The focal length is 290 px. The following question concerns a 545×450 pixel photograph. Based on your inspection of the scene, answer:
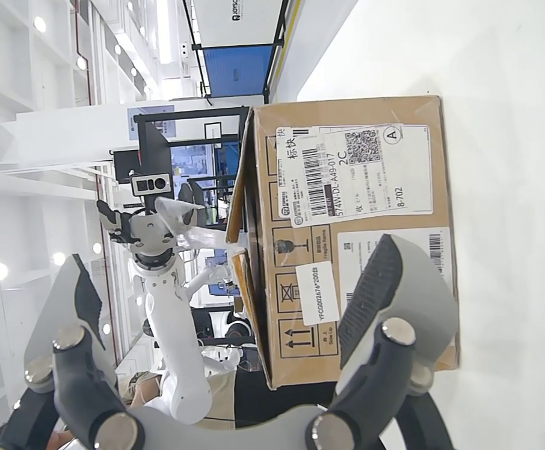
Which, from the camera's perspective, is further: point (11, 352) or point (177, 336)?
point (11, 352)

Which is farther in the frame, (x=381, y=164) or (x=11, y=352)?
(x=11, y=352)

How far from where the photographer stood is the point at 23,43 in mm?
3857

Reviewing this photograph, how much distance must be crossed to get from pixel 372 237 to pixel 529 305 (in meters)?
0.11

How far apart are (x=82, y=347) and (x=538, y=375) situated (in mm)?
259

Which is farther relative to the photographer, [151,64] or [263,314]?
[151,64]

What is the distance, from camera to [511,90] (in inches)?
7.77

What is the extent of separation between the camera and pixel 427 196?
259 mm

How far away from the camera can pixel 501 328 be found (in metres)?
0.22

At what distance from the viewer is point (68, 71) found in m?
4.76

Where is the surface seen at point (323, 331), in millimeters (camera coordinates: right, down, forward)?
(40, 90, 248)

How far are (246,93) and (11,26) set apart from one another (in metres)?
3.68

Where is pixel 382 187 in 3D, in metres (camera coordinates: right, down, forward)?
(0.090, -0.029, 0.254)

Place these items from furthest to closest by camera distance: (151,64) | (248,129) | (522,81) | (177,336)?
(151,64), (177,336), (248,129), (522,81)

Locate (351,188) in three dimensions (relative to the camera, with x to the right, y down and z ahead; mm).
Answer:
(64, -28, 250)

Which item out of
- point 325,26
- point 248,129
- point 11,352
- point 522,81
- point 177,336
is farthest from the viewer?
point 11,352

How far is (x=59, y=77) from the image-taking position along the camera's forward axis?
4.70m

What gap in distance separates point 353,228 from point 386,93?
0.20m

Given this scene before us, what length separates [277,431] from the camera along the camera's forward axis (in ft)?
0.19

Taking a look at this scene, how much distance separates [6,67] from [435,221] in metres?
5.73

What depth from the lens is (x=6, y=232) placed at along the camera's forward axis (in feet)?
12.00

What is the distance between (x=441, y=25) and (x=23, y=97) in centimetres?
564.1

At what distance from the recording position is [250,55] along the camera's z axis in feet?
12.31
